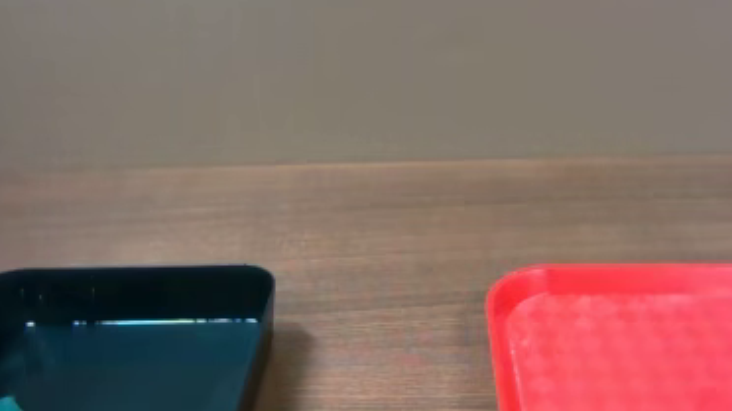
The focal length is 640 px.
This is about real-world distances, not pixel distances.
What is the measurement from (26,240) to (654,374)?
473mm

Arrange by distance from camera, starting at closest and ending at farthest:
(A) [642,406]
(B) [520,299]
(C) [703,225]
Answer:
1. (A) [642,406]
2. (B) [520,299]
3. (C) [703,225]

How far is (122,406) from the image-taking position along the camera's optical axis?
1.123 ft

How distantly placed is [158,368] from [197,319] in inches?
1.74

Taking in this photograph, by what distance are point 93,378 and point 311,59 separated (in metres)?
0.335

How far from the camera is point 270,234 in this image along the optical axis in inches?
19.91

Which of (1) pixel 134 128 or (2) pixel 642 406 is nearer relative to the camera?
(2) pixel 642 406

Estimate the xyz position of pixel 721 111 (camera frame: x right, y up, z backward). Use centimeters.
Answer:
(33.2, 8.9, -58.2)

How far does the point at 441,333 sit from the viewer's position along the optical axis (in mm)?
384

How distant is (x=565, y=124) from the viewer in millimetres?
597

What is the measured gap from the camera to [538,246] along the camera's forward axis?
46.5cm

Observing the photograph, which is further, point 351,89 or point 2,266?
point 351,89

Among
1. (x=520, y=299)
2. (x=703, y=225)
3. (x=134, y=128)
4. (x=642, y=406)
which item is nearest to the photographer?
(x=642, y=406)

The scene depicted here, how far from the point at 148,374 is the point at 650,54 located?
485 millimetres

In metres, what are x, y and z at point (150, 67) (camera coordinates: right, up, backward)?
(-0.195, 0.124, -0.598)

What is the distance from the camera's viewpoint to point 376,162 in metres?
0.621

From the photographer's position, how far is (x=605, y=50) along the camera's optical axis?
0.563m

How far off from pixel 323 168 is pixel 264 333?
29.5cm

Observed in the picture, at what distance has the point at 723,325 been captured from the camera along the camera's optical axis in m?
0.367

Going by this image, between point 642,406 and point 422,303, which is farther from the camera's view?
point 422,303

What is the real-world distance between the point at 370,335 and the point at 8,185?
0.426m

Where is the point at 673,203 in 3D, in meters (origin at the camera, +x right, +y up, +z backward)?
(0.254, 0.002, -0.512)

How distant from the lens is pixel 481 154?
61.6 centimetres
